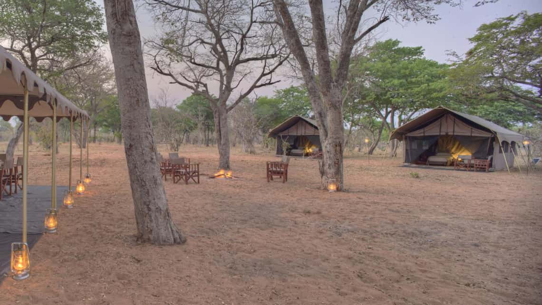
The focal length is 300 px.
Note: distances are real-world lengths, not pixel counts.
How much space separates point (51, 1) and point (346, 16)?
10052 millimetres

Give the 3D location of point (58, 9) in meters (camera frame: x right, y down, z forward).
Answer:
(-7.63, -5.12, 10.83)

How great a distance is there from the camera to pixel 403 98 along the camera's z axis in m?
23.0

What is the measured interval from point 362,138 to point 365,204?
33957 mm

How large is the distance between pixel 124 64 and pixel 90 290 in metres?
2.64

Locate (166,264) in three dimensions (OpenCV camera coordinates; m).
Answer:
(-1.22, 1.30, 3.50)

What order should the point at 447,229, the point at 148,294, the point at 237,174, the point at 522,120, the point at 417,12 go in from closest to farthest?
1. the point at 148,294
2. the point at 447,229
3. the point at 417,12
4. the point at 237,174
5. the point at 522,120

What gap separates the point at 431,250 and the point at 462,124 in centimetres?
1446

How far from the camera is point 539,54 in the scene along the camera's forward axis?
12492mm

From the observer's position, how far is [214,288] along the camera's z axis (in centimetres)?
305

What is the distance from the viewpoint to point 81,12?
11164 millimetres

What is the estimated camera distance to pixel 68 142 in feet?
151

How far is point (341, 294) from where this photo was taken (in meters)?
3.00

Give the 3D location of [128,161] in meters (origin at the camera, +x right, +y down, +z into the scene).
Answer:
(-1.89, 0.12, 3.99)

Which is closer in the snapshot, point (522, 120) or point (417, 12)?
point (417, 12)

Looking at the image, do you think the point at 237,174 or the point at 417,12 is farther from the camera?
the point at 237,174

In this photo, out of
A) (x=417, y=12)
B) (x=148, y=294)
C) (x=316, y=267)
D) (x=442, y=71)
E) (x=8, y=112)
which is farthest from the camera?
(x=442, y=71)

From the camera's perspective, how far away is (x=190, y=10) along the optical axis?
1145 cm

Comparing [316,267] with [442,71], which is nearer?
[316,267]

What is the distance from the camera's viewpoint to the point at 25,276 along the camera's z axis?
3.01 m

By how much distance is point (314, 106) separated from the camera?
8.82 metres

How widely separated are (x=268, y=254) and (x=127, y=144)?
2.35m

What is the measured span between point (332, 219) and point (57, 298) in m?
4.37
